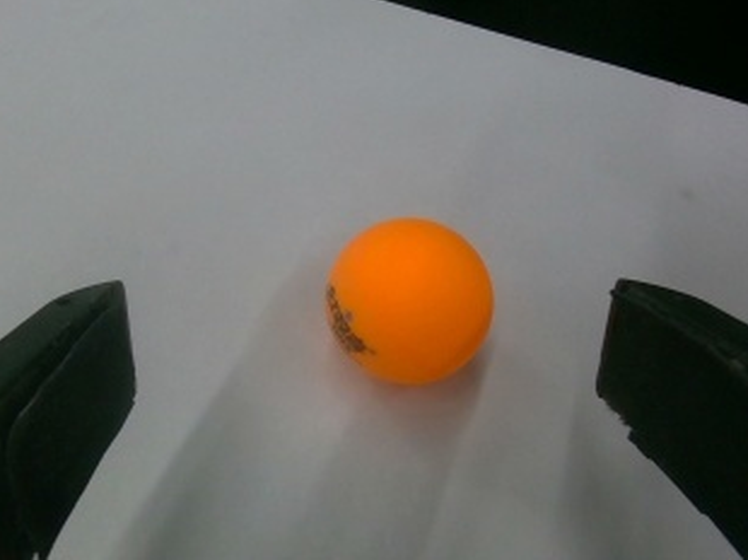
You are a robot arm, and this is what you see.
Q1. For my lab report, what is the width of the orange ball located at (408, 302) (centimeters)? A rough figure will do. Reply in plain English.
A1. Width-wise, the orange ball located at (408, 302) comes in at 4 cm.

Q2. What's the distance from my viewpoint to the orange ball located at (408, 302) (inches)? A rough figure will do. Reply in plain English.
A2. The orange ball located at (408, 302) is at a depth of 4 in.

